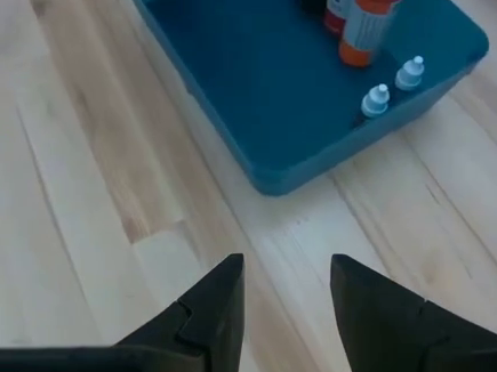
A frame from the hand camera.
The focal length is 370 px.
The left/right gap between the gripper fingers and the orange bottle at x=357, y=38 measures 3 inches right.
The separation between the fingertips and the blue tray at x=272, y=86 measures 9 inches.
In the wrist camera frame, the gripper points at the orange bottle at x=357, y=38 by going up.
